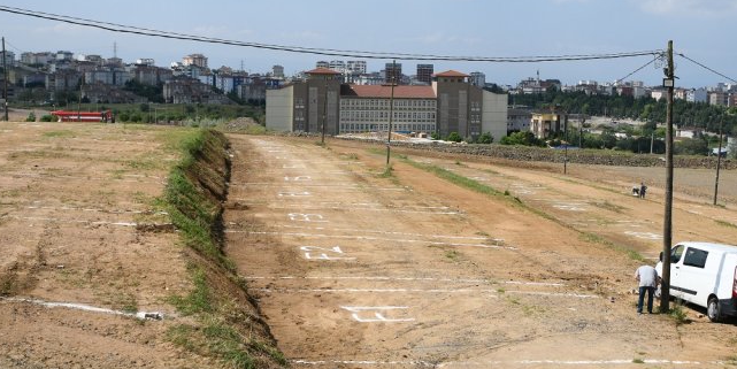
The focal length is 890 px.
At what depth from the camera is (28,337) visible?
602 inches

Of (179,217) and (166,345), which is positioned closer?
(166,345)

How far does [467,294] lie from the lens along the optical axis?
23.2 metres

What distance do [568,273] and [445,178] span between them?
1132 inches

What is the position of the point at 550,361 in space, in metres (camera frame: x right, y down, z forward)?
(3.64, 3.54, 17.66)

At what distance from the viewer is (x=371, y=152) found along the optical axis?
251ft

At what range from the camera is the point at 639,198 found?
59.8 meters

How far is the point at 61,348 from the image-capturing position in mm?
14992

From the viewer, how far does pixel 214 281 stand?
2075cm

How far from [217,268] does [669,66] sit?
12.8 metres

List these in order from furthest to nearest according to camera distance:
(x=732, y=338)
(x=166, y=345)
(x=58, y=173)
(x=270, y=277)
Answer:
(x=58, y=173), (x=270, y=277), (x=732, y=338), (x=166, y=345)

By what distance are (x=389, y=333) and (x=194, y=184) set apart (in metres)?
18.8

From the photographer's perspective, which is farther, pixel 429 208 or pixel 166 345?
pixel 429 208

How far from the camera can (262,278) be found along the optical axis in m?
24.2

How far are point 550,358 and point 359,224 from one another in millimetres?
16518

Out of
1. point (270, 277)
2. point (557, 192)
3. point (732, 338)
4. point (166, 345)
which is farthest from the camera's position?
point (557, 192)

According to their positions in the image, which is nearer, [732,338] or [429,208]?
[732,338]

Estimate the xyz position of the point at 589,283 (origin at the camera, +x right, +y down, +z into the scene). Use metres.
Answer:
(6.62, 2.97, 26.35)

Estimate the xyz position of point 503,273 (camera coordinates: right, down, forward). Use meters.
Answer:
(4.07, 2.67, 26.65)

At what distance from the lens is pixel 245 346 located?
16.0 m

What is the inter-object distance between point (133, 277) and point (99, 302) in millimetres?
2042

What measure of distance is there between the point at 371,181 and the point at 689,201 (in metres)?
29.1

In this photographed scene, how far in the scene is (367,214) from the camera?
36.6 m
